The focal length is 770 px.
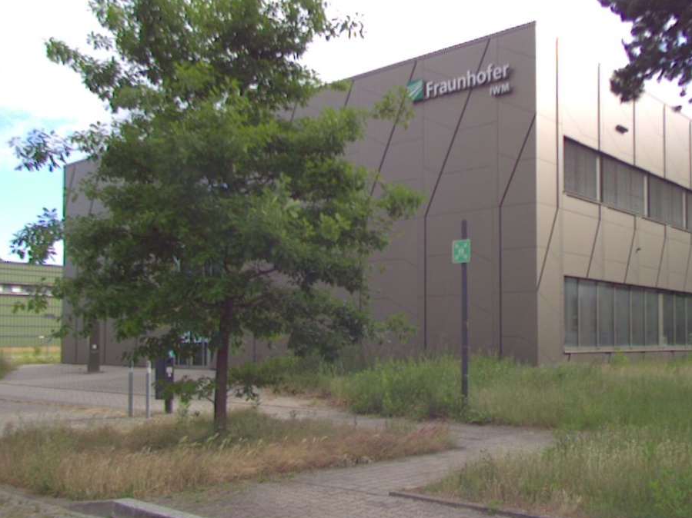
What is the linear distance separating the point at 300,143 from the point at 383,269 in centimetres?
185

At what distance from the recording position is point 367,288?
9.78 m

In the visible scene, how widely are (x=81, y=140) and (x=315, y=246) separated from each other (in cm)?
298

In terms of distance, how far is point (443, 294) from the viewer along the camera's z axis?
23.0 meters

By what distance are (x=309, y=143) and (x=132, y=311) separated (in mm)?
2913

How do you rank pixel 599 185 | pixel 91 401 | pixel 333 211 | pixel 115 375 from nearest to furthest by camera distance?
1. pixel 333 211
2. pixel 91 401
3. pixel 599 185
4. pixel 115 375

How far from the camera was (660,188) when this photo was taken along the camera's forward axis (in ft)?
91.4

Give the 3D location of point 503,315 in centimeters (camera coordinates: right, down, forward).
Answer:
(449, 155, 2148)

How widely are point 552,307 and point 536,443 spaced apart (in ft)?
37.5

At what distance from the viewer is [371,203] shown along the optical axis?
984cm

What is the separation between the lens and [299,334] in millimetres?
9773

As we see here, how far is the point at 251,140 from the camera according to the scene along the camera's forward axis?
8.55 metres

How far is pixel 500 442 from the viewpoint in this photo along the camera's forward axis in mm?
10707

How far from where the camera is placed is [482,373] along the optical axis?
1679 centimetres

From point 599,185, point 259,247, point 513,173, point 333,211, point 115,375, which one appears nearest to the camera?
point 259,247

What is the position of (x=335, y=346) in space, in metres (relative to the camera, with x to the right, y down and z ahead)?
(-0.12, 1.09, 9.84)

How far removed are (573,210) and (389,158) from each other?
6.10m

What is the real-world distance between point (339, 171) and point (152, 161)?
2.32 meters

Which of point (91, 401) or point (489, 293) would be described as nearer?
point (91, 401)

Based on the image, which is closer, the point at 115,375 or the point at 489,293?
the point at 489,293

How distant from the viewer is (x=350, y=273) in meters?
9.35

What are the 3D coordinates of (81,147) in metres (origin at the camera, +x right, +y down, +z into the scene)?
(-3.07, -1.26, 9.29)

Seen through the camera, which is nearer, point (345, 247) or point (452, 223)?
point (345, 247)
